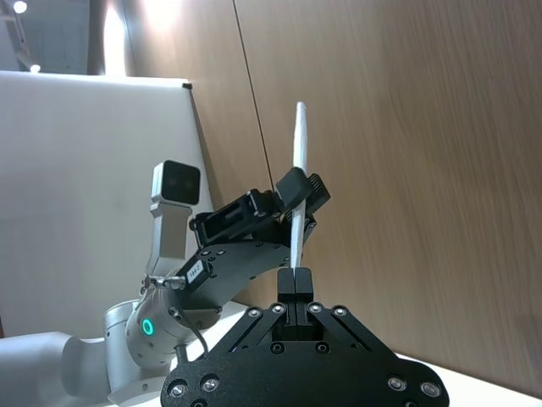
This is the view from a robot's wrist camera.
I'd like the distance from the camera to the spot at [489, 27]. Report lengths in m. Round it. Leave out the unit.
0.31
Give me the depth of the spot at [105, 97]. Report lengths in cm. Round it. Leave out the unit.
85
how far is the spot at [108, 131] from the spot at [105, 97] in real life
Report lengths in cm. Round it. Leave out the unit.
9
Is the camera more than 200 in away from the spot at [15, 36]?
no
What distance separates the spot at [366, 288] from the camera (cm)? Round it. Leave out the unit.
51
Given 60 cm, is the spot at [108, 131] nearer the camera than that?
no
